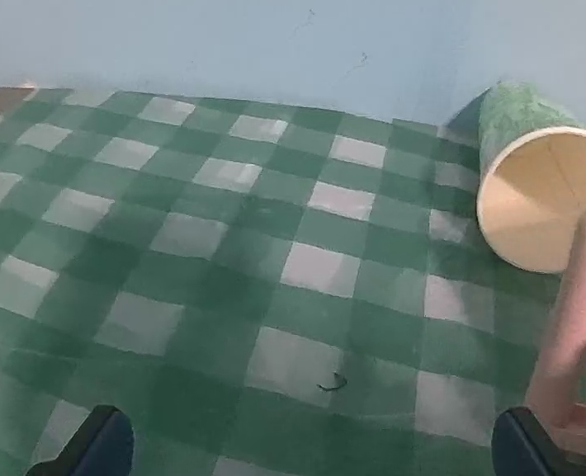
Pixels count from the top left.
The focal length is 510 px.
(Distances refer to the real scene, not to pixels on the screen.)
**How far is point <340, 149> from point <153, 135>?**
Approximately 12.1 cm.

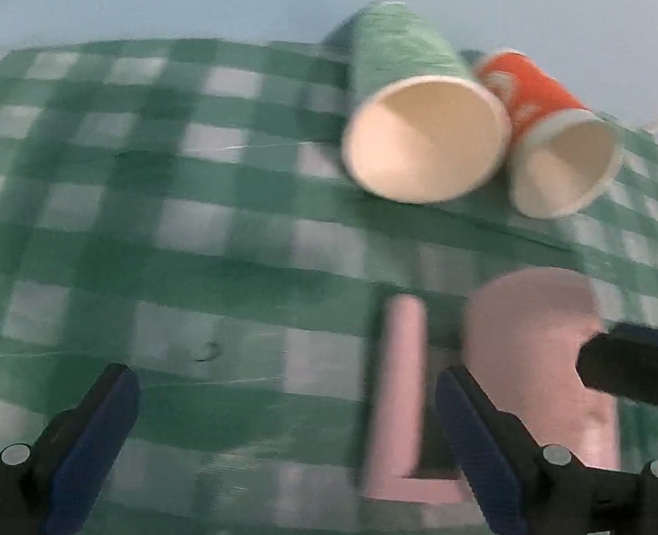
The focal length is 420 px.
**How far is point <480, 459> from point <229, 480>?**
Approximately 10.9 cm.

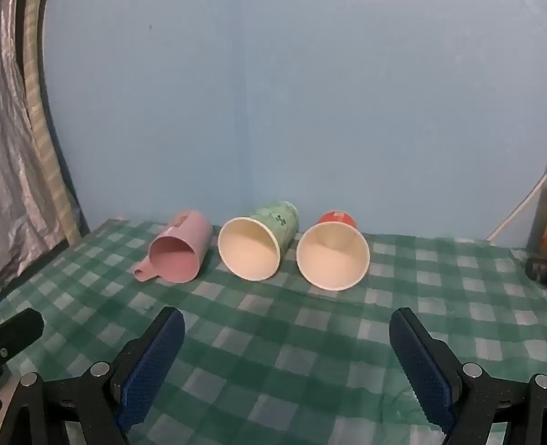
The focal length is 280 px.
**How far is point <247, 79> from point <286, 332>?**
Approximately 34.7 cm.

